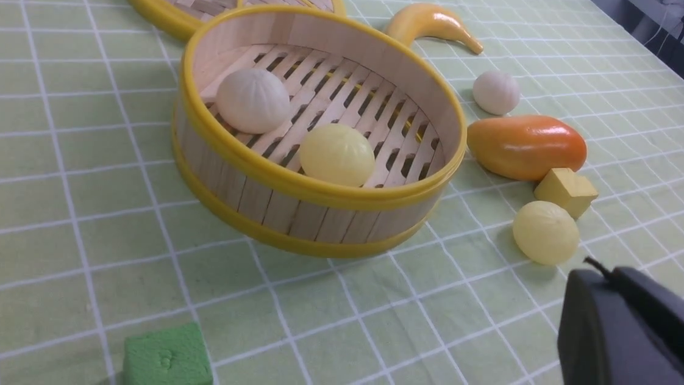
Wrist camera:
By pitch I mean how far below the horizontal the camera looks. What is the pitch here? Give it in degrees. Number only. 43
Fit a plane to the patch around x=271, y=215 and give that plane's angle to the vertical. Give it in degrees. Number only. 3
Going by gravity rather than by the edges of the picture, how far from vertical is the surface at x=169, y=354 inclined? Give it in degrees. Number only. 88
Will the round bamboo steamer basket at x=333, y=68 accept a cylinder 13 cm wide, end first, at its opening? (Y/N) Y
